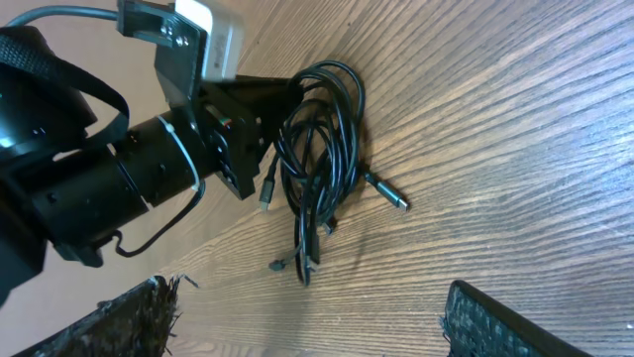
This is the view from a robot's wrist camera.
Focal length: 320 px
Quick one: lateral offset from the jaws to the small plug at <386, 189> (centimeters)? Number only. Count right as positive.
+5.3
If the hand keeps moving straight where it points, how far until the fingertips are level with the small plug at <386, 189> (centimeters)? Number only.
14.1
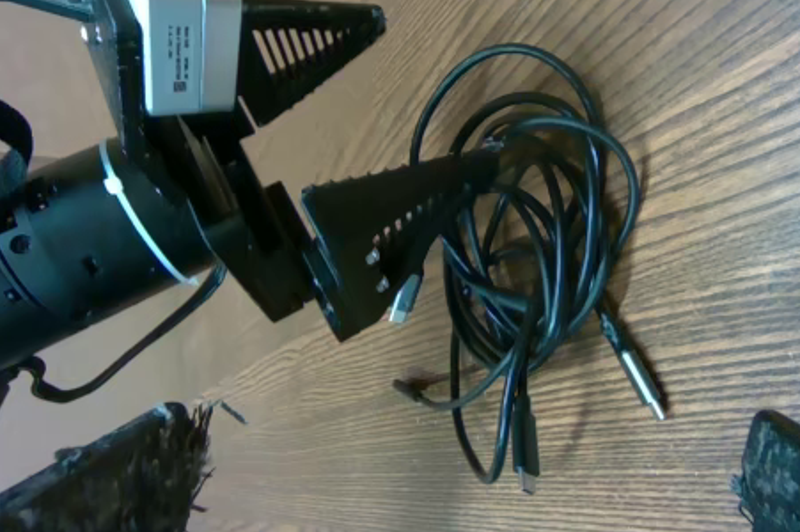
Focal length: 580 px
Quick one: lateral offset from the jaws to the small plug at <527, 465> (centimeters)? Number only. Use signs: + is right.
+2.0
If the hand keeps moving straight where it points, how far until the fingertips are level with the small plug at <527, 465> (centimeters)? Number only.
11.4
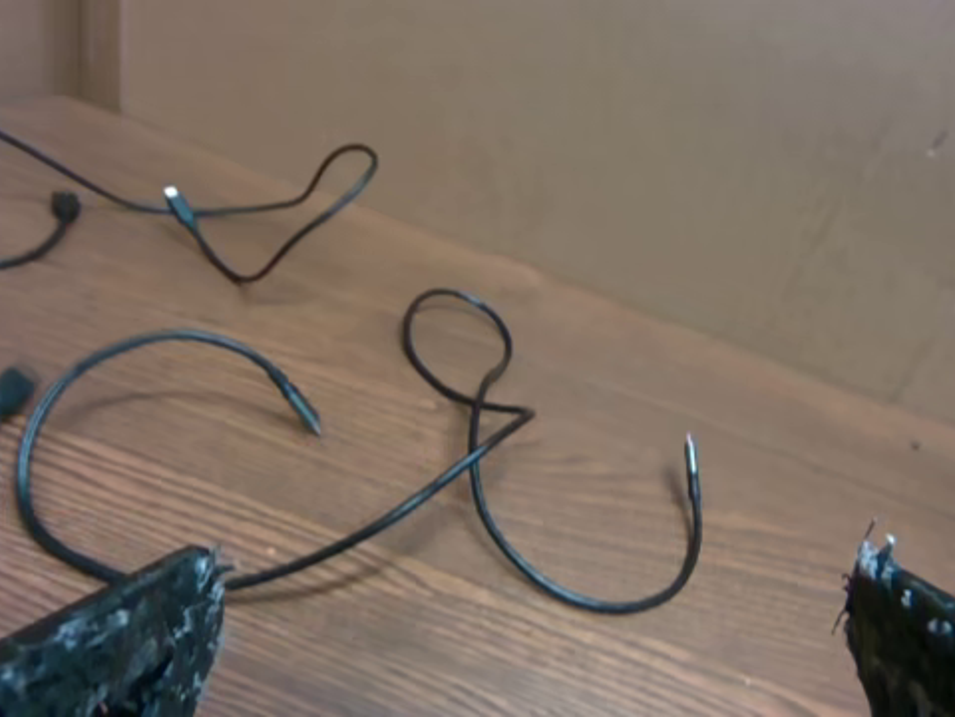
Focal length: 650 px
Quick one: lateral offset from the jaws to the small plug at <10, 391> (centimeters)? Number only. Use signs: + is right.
-25.1
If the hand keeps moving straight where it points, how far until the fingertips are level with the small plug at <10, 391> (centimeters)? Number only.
19.3
